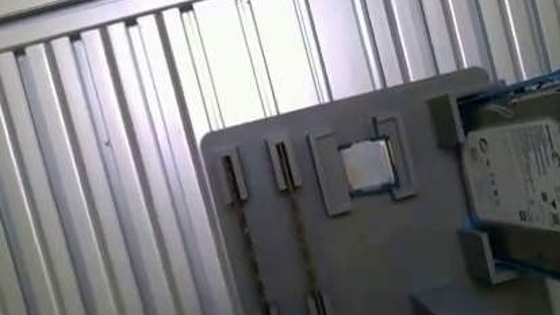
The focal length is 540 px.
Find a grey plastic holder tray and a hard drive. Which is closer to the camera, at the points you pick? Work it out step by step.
Grey plastic holder tray: at (382, 246), depth: about 37.2 cm
Hard drive: at (559, 179), depth: about 26.2 cm
Comparison: 26.2 < 37.2
Closer: hard drive
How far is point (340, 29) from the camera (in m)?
0.373
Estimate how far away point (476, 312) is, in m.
0.306
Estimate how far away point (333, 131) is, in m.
0.360
